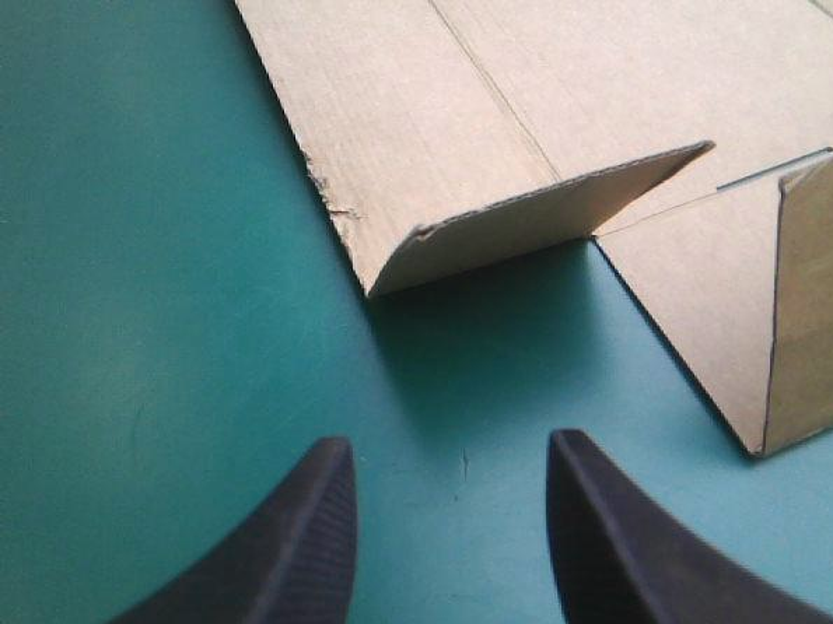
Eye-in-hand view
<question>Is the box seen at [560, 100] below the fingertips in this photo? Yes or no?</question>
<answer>No.</answer>
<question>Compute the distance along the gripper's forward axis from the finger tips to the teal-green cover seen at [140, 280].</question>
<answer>6.1 inches ahead.</answer>
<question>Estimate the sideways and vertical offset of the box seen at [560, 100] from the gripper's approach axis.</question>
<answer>It's 2.2 inches to the right and 1.8 inches up in the gripper's frame.</answer>
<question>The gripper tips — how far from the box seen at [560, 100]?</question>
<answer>About 9.5 inches from the box seen at [560, 100].</answer>
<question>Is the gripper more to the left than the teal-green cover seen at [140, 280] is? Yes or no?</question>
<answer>no</answer>
